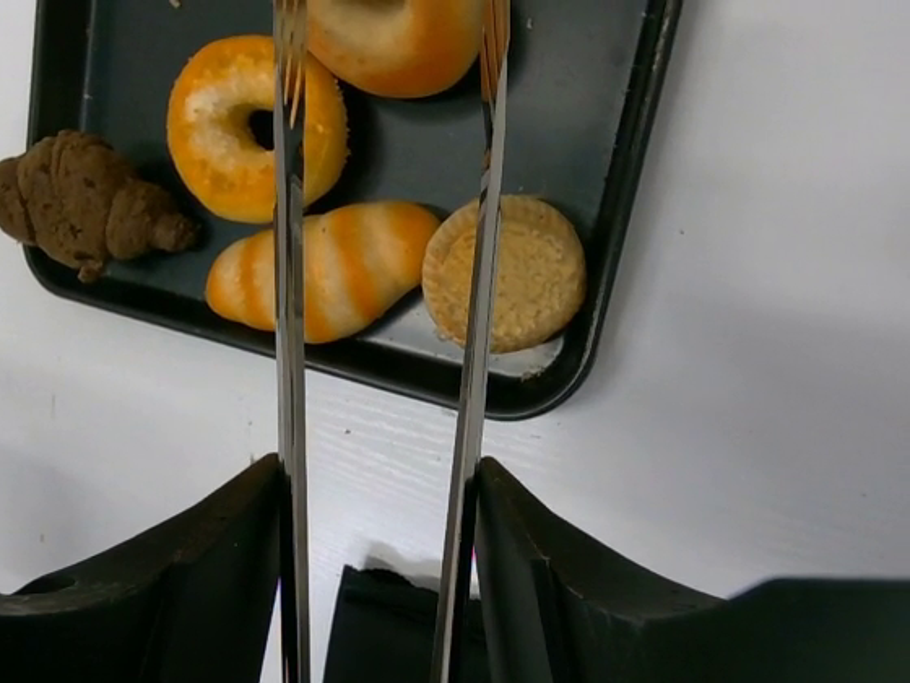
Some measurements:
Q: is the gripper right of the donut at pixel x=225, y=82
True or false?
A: true
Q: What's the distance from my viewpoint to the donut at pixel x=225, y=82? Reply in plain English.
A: Its depth is about 0.295 m.
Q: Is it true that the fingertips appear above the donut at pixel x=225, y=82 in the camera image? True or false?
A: False.
